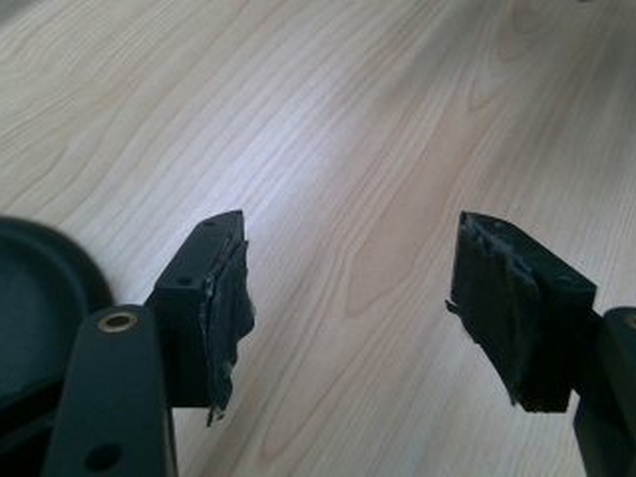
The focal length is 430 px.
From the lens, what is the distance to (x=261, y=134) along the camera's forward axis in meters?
0.19

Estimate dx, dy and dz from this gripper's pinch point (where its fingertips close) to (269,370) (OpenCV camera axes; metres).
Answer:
(-0.025, 0.040, 0.037)

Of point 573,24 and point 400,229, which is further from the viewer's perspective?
point 573,24

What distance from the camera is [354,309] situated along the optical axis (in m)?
0.17

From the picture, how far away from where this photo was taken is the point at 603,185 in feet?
0.72

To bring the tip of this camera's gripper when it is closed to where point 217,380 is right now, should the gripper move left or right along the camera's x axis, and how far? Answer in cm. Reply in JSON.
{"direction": "left", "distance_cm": 2.6}

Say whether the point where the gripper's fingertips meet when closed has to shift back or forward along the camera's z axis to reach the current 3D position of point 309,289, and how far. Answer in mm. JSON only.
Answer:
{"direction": "forward", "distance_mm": 52}

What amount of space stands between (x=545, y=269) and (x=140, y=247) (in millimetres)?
133

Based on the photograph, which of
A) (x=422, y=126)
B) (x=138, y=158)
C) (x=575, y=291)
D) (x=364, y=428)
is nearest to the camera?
(x=575, y=291)

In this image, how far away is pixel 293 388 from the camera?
15.0 cm

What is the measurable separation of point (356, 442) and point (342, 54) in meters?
0.18

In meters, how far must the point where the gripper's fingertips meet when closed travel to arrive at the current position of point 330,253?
0.06

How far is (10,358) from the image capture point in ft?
0.40

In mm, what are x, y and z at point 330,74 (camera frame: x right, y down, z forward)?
(6, -80, 209)

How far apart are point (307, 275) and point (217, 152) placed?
0.211 feet

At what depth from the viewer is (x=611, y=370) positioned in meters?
0.06

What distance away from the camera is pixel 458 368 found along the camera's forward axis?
165 millimetres

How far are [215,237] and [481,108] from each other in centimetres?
18.2

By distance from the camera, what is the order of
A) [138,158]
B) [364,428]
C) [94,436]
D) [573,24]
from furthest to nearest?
[573,24] → [138,158] → [364,428] → [94,436]

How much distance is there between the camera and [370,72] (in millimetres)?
215

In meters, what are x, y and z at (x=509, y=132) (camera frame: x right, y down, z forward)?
(0.097, -0.054, 0.220)

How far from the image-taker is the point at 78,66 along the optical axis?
0.595 ft

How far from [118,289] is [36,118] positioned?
8.1 cm

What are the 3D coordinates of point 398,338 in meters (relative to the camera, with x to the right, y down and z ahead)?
(0.031, 0.038, 0.165)

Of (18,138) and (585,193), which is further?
(585,193)

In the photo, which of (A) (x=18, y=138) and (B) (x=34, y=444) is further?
(A) (x=18, y=138)

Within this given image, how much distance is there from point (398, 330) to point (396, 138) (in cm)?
9.0
